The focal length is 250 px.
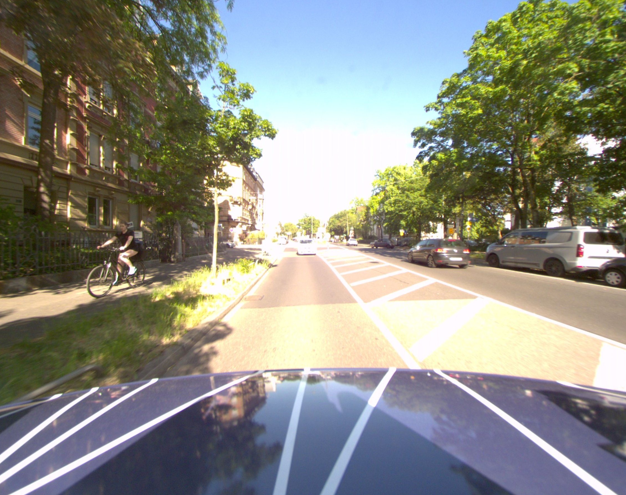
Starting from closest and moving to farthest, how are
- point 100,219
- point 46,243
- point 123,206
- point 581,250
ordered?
point 46,243 → point 581,250 → point 100,219 → point 123,206

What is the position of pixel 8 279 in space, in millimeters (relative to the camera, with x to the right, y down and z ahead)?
(-6998, 724, 5655)

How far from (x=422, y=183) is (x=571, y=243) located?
2983 cm

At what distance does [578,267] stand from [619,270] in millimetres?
1352

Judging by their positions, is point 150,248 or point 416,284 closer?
point 416,284

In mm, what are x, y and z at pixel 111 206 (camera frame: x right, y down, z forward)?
(-12684, -2544, 15512)

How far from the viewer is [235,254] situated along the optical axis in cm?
2157

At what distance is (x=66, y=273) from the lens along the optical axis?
701 centimetres

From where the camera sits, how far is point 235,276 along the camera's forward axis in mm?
8950

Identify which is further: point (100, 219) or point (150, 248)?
point (100, 219)

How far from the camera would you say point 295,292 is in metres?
7.91

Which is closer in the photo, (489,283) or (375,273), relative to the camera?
(489,283)

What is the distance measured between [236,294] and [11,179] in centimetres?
1168

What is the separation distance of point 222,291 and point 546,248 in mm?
12730

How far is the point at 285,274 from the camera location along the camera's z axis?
11.9m

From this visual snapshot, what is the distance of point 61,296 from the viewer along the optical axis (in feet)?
19.9

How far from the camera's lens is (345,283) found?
8764mm

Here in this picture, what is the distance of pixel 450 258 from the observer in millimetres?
11236

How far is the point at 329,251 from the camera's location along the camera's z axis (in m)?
26.0

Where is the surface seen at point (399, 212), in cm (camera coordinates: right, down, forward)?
(1323, -535, 3930)

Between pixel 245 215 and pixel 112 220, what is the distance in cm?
3478

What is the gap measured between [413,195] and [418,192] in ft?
5.16

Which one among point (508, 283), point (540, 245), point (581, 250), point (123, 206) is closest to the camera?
point (508, 283)
